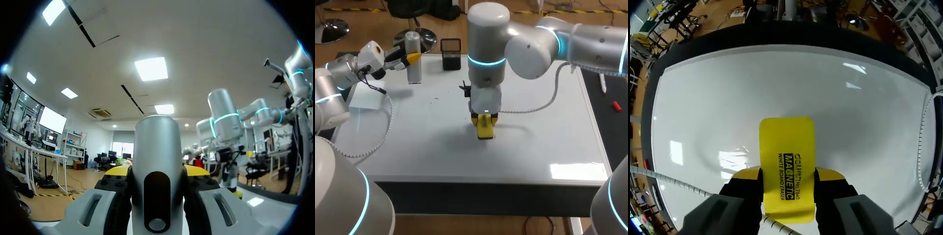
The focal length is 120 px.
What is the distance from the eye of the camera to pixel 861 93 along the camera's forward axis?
164 mm

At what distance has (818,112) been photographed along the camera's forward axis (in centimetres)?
16.2

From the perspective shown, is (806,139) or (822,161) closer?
(806,139)

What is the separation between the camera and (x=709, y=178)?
153 mm

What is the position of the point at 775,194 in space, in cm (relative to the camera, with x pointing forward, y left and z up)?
(8.6, 0.9, -6.5)

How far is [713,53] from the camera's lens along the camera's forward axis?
0.182 meters

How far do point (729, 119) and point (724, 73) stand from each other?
8.2 cm

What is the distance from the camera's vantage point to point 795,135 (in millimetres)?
94

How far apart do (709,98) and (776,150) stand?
15.6cm

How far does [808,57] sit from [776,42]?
2.47 inches

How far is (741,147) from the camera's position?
159mm

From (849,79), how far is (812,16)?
0.933 metres

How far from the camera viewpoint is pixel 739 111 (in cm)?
16.5

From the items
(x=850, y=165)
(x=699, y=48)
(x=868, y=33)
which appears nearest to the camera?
(x=850, y=165)

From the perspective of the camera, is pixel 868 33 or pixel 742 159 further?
pixel 868 33

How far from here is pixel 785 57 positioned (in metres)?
0.174

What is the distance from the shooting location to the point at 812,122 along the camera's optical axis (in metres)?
0.096

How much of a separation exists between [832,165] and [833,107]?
0.084 meters

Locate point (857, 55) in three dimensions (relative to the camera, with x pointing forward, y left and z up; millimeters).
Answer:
(172, -132, 115)

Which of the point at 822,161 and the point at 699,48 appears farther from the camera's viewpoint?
the point at 699,48

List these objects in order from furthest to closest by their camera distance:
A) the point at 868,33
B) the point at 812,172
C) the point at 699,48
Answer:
the point at 868,33 → the point at 699,48 → the point at 812,172

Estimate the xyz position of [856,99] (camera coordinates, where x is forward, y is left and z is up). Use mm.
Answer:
(163, -110, 27)

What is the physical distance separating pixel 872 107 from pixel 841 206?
0.567ft
